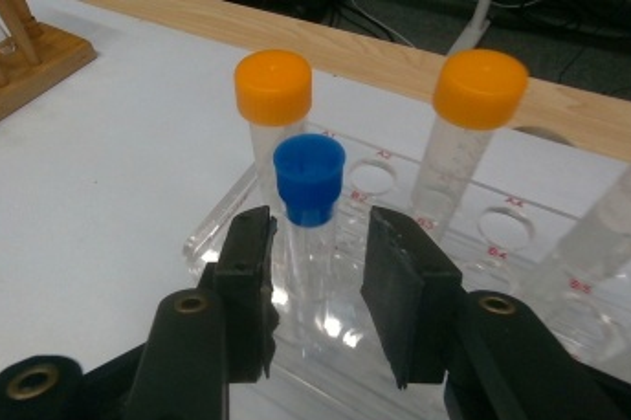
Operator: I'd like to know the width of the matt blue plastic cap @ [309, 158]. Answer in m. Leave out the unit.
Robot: 0.014
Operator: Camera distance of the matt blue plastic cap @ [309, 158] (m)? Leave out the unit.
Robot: 0.090
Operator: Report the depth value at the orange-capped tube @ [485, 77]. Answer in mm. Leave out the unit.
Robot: 98
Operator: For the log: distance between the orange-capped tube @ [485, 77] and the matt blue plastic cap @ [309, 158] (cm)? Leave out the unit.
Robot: 5.0
